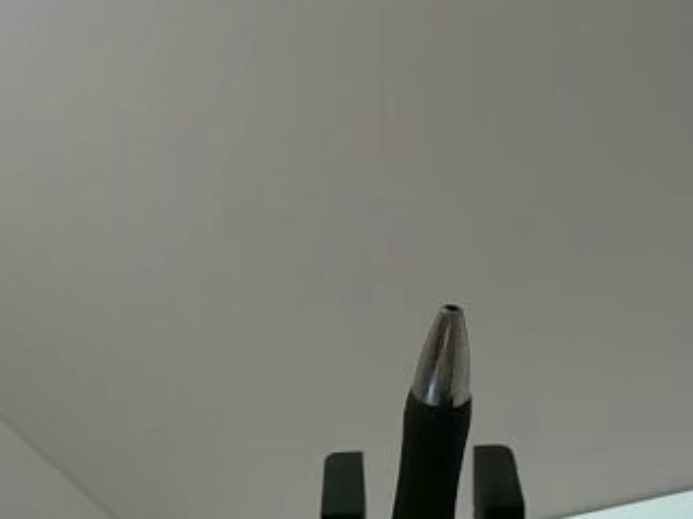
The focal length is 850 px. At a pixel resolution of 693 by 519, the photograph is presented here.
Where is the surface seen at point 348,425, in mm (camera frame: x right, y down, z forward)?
(2, 116, 597)

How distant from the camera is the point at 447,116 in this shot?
396 millimetres

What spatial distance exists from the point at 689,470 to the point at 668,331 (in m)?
0.11

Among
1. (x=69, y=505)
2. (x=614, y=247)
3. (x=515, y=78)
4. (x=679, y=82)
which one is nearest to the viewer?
(x=679, y=82)

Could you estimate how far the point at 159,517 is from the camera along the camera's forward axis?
2.825 feet

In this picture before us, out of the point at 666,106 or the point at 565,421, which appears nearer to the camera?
the point at 666,106

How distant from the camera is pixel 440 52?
37.5 cm

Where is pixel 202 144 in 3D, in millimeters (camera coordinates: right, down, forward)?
(-81, -65, 482)

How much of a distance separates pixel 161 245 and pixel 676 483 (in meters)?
0.35

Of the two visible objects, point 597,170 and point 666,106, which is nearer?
point 666,106

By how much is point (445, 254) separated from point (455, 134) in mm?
78

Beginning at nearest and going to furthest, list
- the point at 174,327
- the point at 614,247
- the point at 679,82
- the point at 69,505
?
the point at 679,82 → the point at 614,247 → the point at 174,327 → the point at 69,505

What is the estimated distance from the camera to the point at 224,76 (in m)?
0.44

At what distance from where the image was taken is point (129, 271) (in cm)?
59.5

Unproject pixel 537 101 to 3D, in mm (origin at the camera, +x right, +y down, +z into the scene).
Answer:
(85, -70, 369)

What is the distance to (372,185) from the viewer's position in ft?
1.46

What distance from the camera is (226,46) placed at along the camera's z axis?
42.8 cm

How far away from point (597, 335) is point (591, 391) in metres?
0.04

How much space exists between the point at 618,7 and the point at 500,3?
4.9cm

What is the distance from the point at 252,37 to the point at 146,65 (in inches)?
2.95

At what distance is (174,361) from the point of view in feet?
2.12

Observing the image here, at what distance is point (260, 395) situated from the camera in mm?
623
